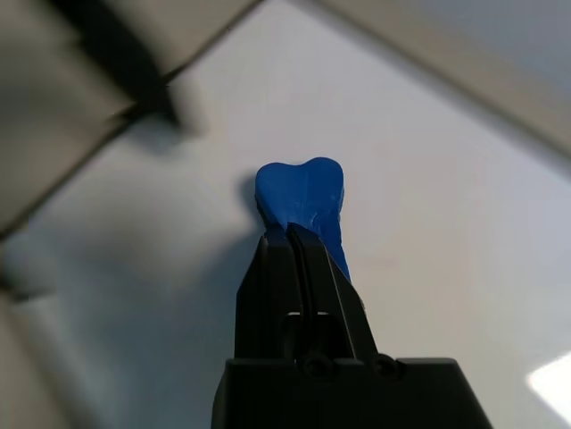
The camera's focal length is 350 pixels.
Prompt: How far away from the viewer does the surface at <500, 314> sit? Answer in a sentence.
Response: Along the camera's viewing axis, the surface at <500, 314> is 6.1 in out.

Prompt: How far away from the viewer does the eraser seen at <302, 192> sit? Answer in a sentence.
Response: Along the camera's viewing axis, the eraser seen at <302, 192> is 5.9 in out.

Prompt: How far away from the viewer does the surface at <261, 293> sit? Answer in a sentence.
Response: Along the camera's viewing axis, the surface at <261, 293> is 3.6 in out.

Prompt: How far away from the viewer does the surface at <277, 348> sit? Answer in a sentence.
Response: Along the camera's viewing axis, the surface at <277, 348> is 3.0 in out.

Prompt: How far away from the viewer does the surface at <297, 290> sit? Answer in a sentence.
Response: Along the camera's viewing axis, the surface at <297, 290> is 3.5 in out.

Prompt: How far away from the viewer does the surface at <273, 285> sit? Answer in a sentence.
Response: Along the camera's viewing axis, the surface at <273, 285> is 3.6 in out.

